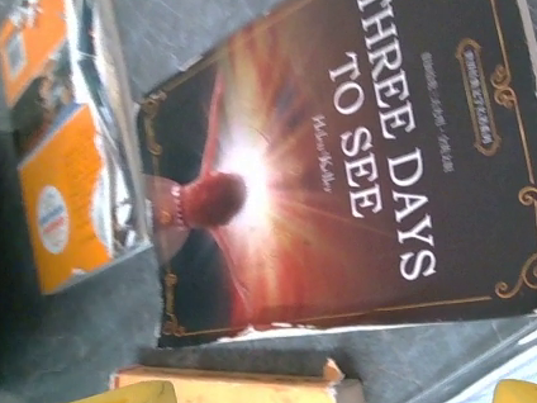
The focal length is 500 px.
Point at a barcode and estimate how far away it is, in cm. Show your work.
Location: (15, 50)
Opposite edges: (13, 33), (17, 74)
Span in pixels = √((17 - 13)² + (74 - 33)²) = 41 px
Actual span ≈ 3.2 cm
Distance from the camera = focal length × actual span / span in pixels = 500 × 3.2 / 41 = 39.0 cm
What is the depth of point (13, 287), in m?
0.433
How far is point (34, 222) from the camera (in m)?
0.377
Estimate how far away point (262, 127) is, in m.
0.223
